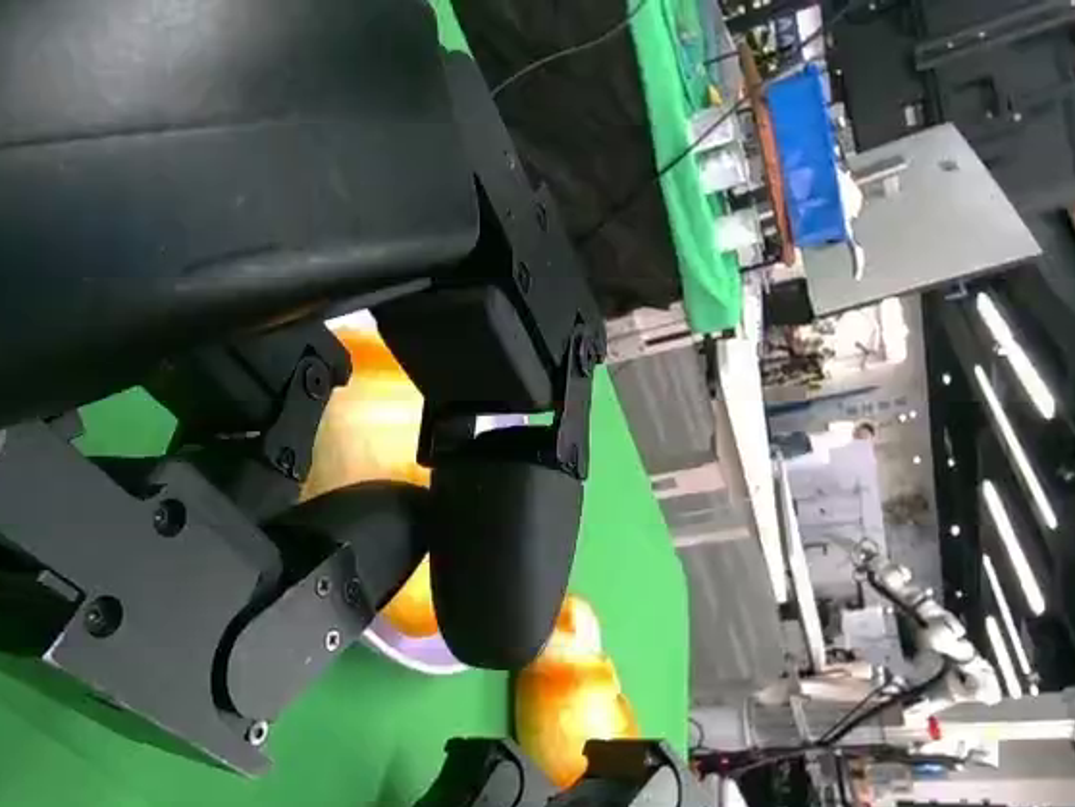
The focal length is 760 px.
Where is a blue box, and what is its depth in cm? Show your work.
Pixel: (806, 162)
Edges: (794, 73), (822, 245)
Size in the image = √((822 - 794)² + (245 - 73)²) = 174 px
True size ≈ 24.2 cm
Depth = focal length × true size / size in the image = 760 × 24.2 / 174 = 105.7 cm
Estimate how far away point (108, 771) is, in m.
0.166
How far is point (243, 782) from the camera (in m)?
0.201
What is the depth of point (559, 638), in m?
0.380
